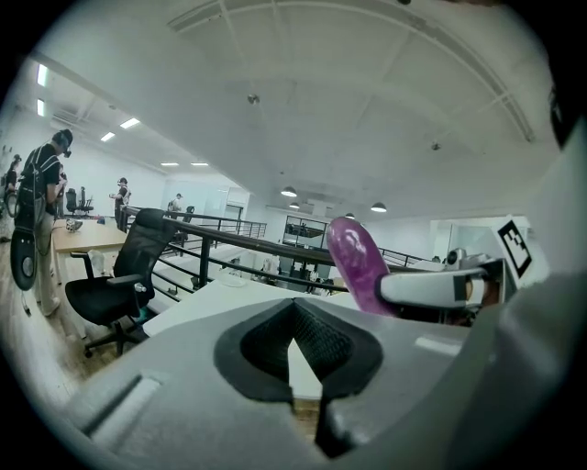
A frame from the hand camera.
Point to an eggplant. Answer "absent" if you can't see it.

column 359, row 265

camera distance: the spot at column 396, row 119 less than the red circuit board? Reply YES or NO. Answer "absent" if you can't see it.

absent

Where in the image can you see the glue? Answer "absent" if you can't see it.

absent

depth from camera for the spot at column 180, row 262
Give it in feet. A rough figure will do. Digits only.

7

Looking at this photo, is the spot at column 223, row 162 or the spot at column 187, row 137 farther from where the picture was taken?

spot at column 223, row 162

